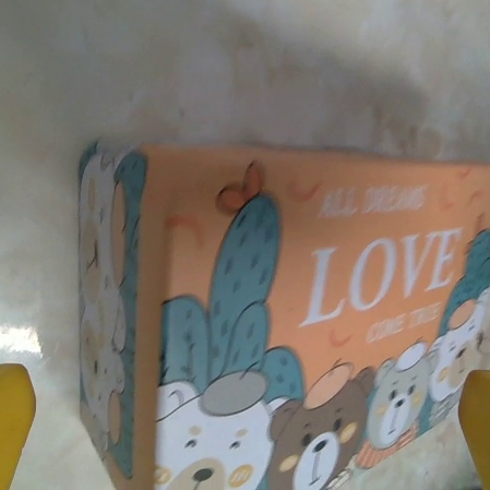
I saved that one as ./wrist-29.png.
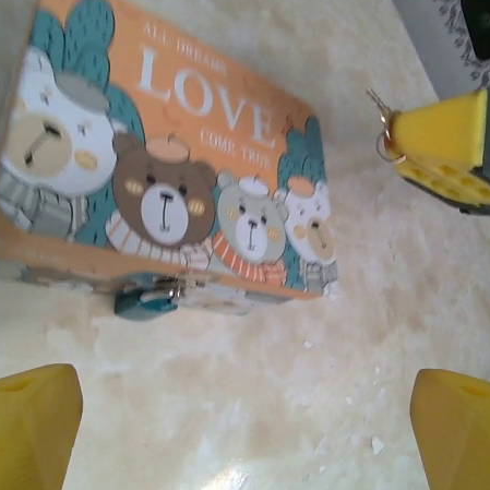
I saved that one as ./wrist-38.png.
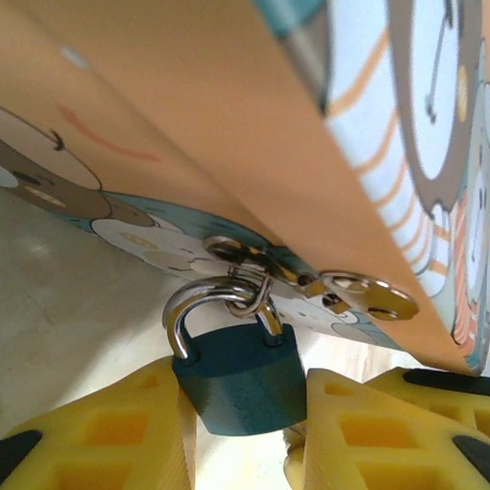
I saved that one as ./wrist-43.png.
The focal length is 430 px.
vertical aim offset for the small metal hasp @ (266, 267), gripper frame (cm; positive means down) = -3.3
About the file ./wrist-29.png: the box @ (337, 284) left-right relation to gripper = right
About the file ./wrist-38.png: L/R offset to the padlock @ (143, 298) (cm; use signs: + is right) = -5.1
